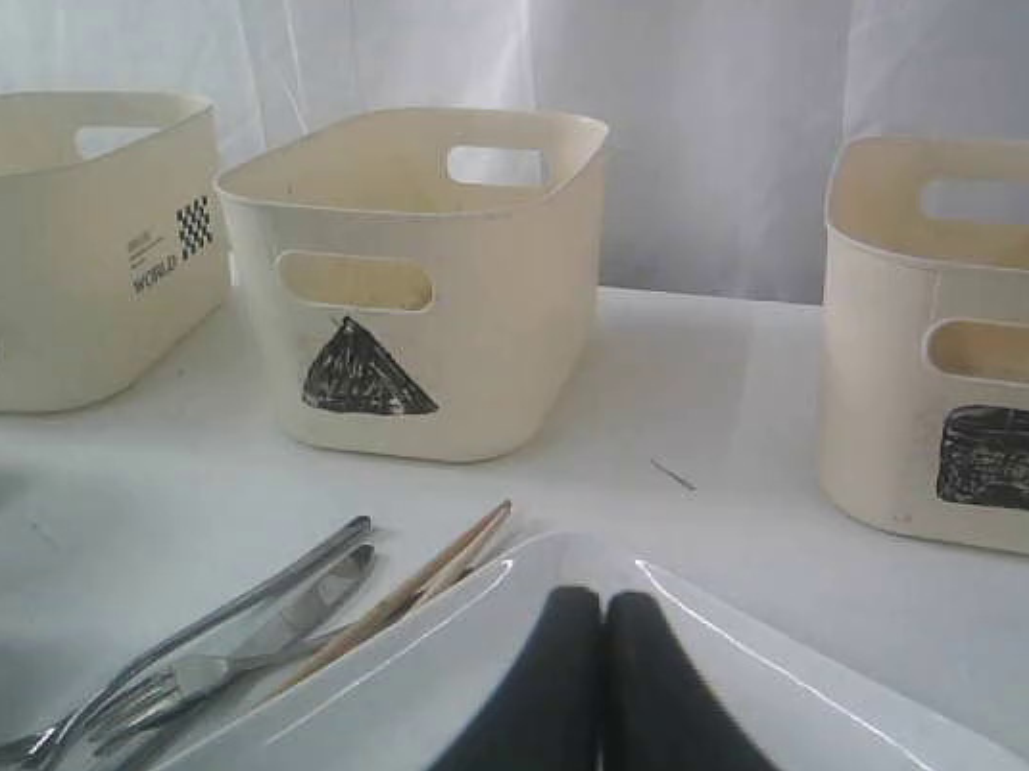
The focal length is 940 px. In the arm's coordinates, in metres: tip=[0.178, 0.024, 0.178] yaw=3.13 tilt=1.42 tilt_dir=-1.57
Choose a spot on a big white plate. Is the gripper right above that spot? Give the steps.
Big white plate: at (836, 748)
Going straight down, the gripper lands: below the picture
Gap right in the picture: about 0.077 m
Gap up in the picture: about 0.148 m
Picture right, in the arm's axes = (cos(yaw), sin(yaw)) = (cos(3.13), sin(3.13)) = (-1.000, 0.012)
Picture up, in the arm's axes = (-sin(yaw), cos(yaw)) = (-0.012, -1.000)
Move = gap right * picture right + gap up * picture up = 0.077 * (-1.000, 0.012) + 0.148 * (-0.012, -1.000) = (-0.079, -0.147) m
New position = tip + move = (0.178, 0.024) + (-0.079, -0.147) = (0.099, -0.123) m
Distance to move = sqrt((-0.079)^2 + (-0.147)^2) = 0.167 m
Lined up (within 0.02 m)? 0.167 >= 0.02, so no
